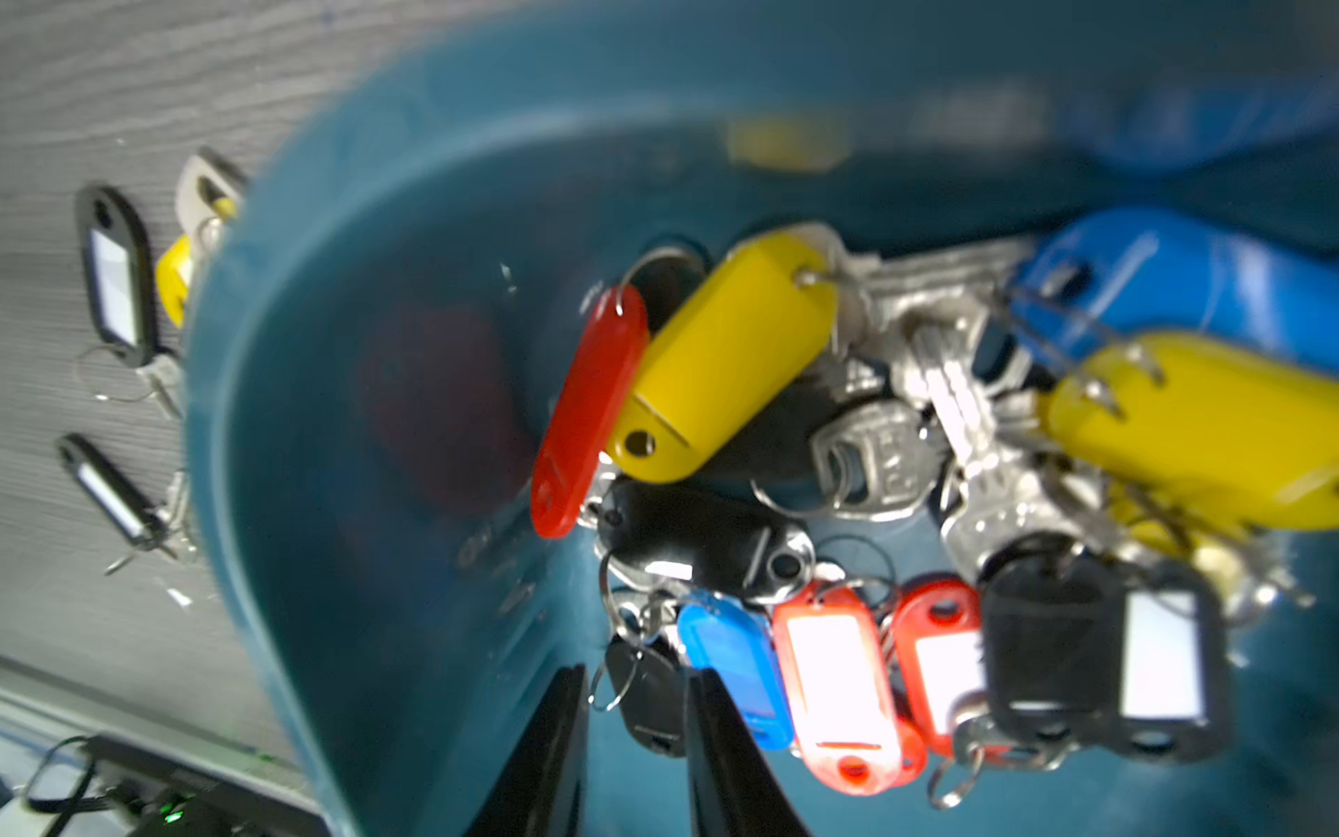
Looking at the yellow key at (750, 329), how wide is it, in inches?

0.8 inches

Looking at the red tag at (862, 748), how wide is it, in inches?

1.0 inches

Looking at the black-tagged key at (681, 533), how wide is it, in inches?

0.8 inches

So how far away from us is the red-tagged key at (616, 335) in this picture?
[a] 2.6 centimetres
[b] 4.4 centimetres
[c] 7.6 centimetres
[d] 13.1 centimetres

[c]

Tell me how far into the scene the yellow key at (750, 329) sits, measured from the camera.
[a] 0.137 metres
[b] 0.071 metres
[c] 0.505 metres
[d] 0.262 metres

[b]

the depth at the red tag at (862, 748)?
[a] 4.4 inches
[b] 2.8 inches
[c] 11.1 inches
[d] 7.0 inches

[a]

